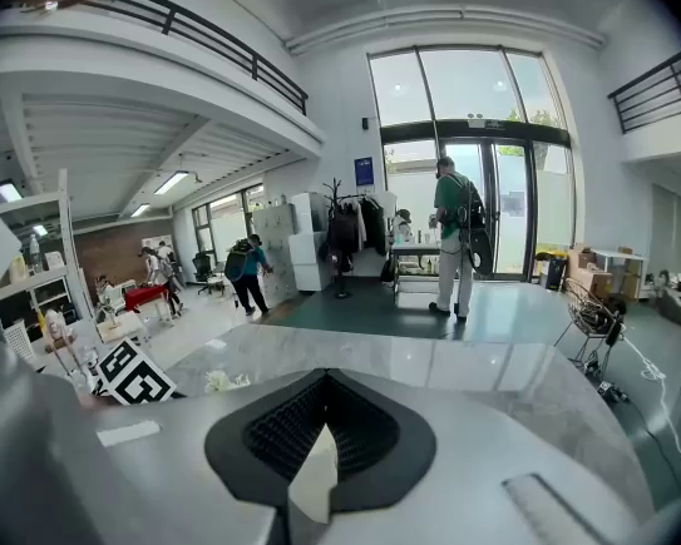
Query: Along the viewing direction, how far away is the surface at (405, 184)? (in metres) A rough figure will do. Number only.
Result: 3.0
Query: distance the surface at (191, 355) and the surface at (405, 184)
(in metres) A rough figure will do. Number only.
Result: 3.5
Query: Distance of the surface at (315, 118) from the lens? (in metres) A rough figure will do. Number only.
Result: 2.9
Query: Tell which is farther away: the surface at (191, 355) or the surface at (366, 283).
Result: surface at (366, 283)
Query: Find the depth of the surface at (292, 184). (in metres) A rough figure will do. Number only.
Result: 3.4
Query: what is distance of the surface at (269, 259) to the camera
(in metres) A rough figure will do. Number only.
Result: 3.4
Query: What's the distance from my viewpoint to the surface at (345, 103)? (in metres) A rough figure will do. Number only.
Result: 2.7
